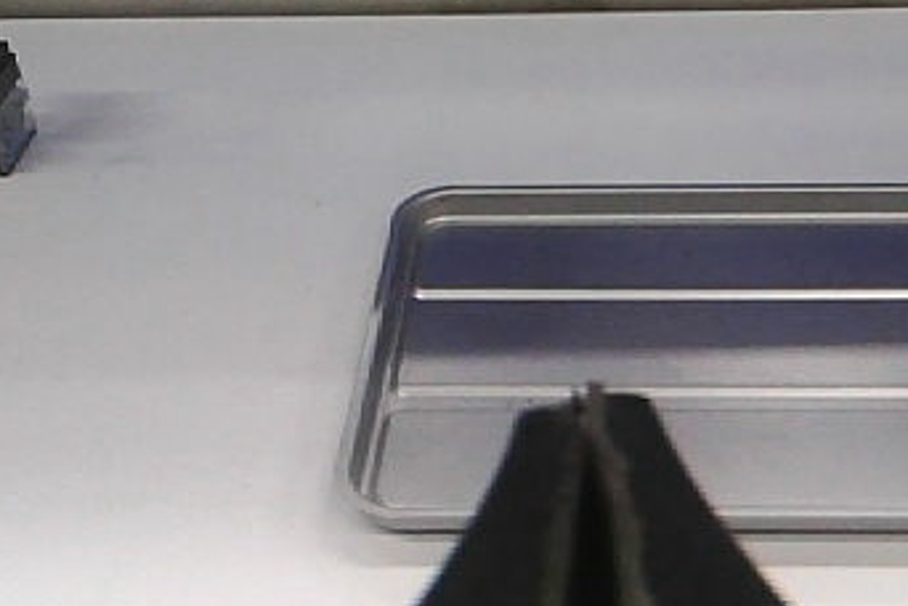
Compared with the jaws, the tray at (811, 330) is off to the right.
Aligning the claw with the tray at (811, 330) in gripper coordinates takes 2.7 inches to the right and 4.4 inches down.
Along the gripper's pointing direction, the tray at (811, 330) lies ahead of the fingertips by 9.2 inches.
